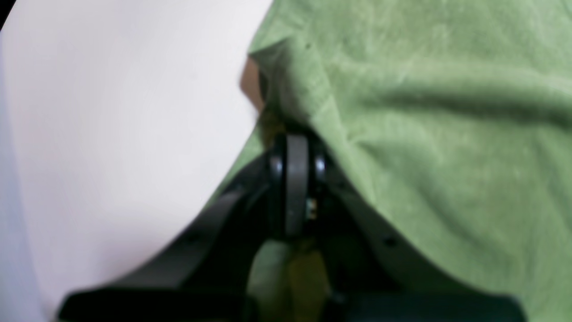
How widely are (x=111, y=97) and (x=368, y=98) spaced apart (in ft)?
0.448

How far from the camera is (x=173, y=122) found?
127 millimetres

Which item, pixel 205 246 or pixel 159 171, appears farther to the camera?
pixel 159 171

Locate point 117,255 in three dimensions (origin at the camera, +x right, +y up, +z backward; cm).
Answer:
(-9.2, -4.9, -12.8)

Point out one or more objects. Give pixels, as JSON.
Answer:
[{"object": "t-shirt", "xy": [425, 133]}]

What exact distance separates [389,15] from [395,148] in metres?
0.065

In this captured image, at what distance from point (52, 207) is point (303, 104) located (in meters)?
0.149

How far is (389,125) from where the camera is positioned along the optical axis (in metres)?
0.119

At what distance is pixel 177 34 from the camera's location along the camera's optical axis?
13.0 cm

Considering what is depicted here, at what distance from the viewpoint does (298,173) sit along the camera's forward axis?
96 millimetres

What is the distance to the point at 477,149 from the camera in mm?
119

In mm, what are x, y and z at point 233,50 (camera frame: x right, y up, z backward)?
(-30, 58, -126)

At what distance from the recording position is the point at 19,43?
14.1 cm

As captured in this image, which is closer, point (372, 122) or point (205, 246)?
point (205, 246)

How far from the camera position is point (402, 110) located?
0.393 ft

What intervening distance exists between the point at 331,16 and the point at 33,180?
0.186 m

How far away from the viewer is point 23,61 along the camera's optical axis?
0.140 metres
